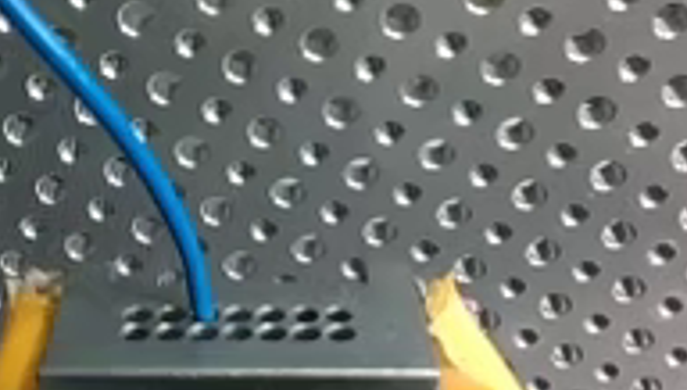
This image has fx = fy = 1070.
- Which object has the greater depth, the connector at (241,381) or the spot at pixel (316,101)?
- The spot at pixel (316,101) lies farther out.
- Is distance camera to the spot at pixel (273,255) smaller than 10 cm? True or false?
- False
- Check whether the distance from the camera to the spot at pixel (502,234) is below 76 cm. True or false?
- True
